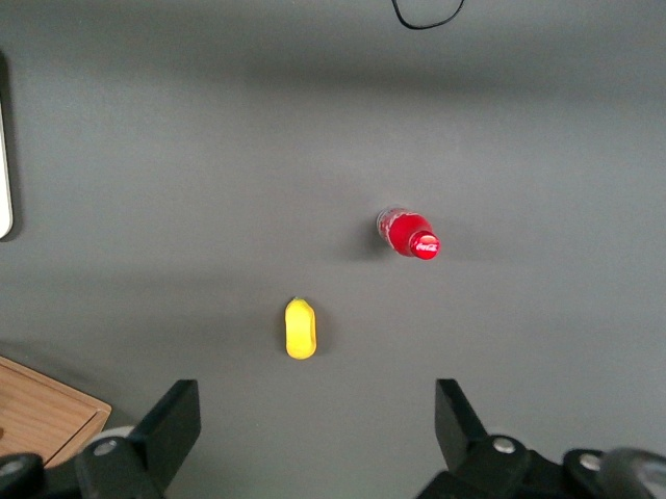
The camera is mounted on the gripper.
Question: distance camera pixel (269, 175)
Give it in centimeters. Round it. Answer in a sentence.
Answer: The camera sees pixel (269, 175) at a depth of 58 centimeters.

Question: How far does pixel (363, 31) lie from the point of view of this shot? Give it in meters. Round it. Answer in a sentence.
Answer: In camera coordinates, pixel (363, 31) has a depth of 0.55 meters.

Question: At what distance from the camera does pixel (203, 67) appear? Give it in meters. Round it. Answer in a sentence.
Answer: The camera sees pixel (203, 67) at a depth of 0.55 meters.

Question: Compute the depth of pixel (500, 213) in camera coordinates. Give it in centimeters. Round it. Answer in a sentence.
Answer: Seen from the camera, pixel (500, 213) lies at a depth of 61 centimeters.

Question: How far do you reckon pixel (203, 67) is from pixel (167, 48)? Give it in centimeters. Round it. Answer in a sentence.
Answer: A straight line from pixel (203, 67) to pixel (167, 48) would be 5 centimeters long.

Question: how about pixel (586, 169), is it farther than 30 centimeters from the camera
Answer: yes

